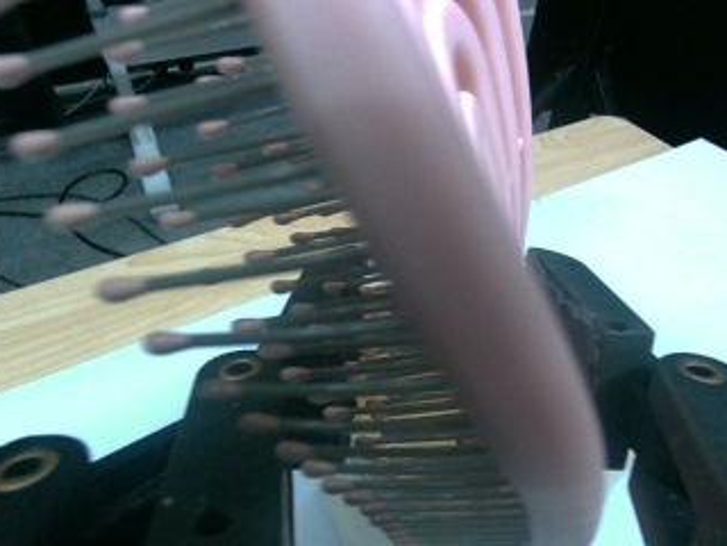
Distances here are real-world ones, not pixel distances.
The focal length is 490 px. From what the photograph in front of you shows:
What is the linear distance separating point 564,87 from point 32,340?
1.326 m

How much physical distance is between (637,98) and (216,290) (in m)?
1.130

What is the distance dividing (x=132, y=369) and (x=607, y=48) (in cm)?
126.6

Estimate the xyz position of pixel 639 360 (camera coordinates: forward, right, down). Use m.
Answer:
(0.076, 0.044, 0.014)

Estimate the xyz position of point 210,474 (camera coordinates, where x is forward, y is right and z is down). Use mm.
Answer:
(56, -17, 23)

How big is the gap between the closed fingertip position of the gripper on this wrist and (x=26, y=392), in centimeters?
23.7

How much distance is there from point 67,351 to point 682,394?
1.030ft

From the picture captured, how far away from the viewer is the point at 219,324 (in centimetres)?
28.4

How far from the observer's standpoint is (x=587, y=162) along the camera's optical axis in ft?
1.416

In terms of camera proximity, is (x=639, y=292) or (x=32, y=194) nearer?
(x=639, y=292)

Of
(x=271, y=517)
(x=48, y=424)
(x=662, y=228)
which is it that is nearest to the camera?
(x=271, y=517)

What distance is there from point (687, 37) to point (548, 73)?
1.322 feet

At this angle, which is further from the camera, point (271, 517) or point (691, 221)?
point (691, 221)

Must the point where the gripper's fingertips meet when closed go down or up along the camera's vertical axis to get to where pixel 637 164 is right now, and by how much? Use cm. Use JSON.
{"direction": "up", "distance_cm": 9.8}

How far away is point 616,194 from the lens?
36.9 cm

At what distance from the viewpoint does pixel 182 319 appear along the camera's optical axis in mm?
307

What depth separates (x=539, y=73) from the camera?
131.8cm

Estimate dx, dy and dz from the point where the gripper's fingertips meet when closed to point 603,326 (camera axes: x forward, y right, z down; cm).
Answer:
(-3.4, 2.1, 0.2)

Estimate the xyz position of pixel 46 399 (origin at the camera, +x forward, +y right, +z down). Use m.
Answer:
(0.249, -0.154, 0.062)

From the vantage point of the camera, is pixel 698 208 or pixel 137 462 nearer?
pixel 137 462

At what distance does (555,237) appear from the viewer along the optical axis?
33.2 centimetres

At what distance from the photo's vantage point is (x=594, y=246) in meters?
0.326

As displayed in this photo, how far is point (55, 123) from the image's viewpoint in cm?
135.5

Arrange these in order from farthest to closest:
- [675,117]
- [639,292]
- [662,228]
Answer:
[675,117] → [662,228] → [639,292]

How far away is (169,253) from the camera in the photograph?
0.351 meters

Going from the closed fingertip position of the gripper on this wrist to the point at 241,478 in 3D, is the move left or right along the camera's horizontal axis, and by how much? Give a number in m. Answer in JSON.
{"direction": "left", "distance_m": 0.031}

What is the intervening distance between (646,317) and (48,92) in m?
1.479
